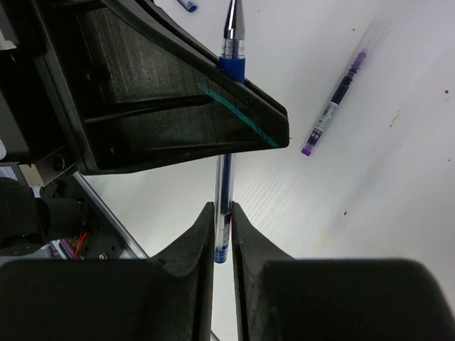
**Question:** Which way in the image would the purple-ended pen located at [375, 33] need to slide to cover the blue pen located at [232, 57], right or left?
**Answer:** left

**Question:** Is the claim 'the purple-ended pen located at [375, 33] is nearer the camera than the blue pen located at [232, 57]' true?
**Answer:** no

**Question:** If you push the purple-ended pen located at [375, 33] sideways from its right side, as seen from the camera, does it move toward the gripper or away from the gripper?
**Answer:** toward the gripper

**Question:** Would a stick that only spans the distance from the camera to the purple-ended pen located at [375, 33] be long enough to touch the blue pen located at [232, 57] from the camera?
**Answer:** yes

